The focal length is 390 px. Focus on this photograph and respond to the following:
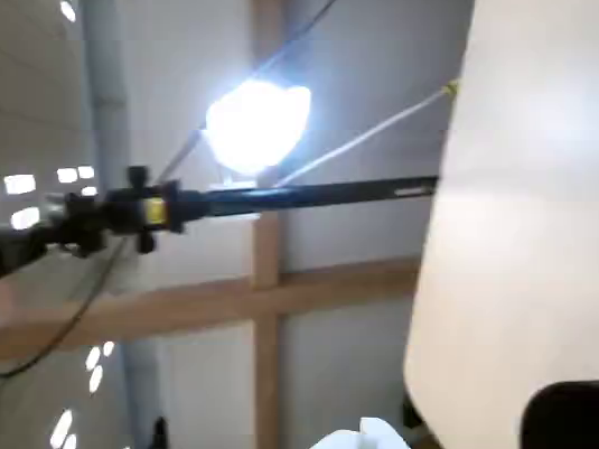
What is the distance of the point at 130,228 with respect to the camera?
1.143ft

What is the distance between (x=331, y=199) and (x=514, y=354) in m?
0.24

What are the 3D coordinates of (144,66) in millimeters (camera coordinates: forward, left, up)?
(713, 280, 284)

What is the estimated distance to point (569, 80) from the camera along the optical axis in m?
0.33

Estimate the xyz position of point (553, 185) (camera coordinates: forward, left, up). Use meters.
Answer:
(0.339, -0.204, 0.030)

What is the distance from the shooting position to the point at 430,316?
485 millimetres

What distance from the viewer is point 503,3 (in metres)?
0.38

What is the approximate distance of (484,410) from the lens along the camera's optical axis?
0.41 metres

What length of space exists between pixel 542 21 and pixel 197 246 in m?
0.69

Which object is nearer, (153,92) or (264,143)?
(264,143)

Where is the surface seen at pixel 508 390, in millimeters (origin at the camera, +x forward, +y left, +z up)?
(382, -201, -160)

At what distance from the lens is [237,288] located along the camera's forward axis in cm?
89.0

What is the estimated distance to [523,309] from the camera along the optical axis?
0.36 meters

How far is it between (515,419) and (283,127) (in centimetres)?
36.3

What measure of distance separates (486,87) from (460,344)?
0.863 feet

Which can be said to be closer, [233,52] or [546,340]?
[546,340]

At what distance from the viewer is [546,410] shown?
0.28m

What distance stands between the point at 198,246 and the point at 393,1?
61.3 cm

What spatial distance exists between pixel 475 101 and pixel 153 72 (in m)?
0.56

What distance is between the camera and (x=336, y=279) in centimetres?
94.8
